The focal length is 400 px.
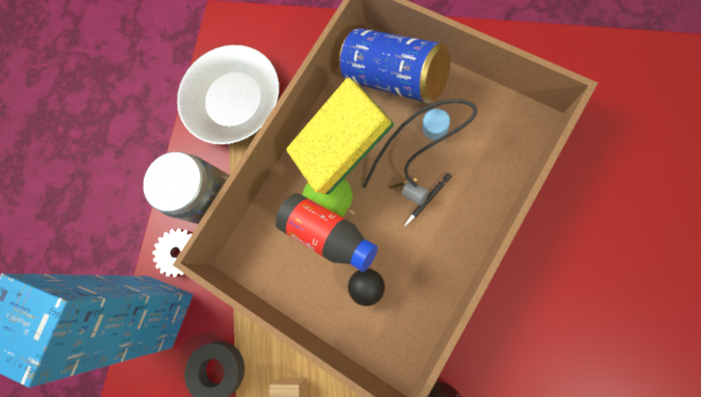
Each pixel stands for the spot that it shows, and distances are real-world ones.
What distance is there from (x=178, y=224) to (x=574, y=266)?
49.8 centimetres

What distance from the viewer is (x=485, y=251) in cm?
46.6

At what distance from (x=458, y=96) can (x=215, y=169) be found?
317 mm

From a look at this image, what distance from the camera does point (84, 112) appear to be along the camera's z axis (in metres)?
1.43

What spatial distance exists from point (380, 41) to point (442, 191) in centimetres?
19.2

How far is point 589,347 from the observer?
0.43 meters

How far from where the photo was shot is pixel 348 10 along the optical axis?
0.49 metres

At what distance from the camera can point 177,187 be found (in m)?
0.44

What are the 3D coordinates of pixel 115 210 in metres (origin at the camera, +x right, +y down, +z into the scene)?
(-0.776, 0.038, 1.336)

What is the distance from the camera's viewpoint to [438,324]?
0.46 metres

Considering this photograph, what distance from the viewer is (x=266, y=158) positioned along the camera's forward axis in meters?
0.50

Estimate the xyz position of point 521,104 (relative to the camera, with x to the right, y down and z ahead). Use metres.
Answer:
(0.215, -0.118, 0.495)

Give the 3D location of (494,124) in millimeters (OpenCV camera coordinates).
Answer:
(181, -93, 495)

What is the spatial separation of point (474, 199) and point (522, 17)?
3.429ft

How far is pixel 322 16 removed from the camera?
0.57 meters

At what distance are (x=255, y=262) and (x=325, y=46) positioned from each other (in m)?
0.28

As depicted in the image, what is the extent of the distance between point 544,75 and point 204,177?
0.40 metres

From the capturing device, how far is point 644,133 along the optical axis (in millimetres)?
471
